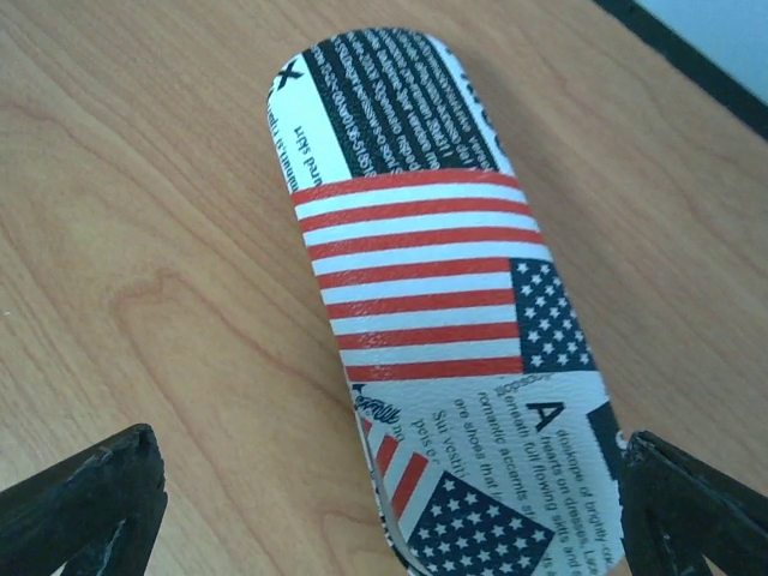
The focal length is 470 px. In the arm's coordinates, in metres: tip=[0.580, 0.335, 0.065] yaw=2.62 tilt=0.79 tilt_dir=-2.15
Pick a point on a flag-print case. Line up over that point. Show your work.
Flag-print case: pixel (492, 438)
Where the gripper would land: (388, 444)
Gap right in the picture: about 0.024 m
Gap up in the picture: about 0.001 m
Picture right, in the arm's axes = (cos(yaw), sin(yaw)) = (cos(2.62), sin(2.62)) = (-0.867, 0.498)
Picture up, in the arm's axes = (-sin(yaw), cos(yaw)) = (-0.498, -0.867)
Move = gap right * picture right + gap up * picture up = 0.024 * (-0.867, 0.498) + 0.001 * (-0.498, -0.867) = (-0.021, 0.011) m
Goal = tip + move = (0.580, 0.335) + (-0.021, 0.011) = (0.559, 0.346) m
Distance to move = sqrt((-0.021)^2 + 0.011^2) = 0.024 m
Lined up to begin with (within 0.02 m)? 0.024 >= 0.02, so no
